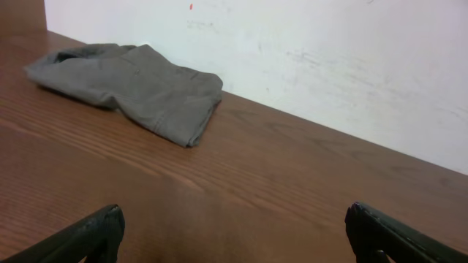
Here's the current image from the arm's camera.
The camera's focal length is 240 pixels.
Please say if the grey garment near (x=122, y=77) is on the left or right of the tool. left
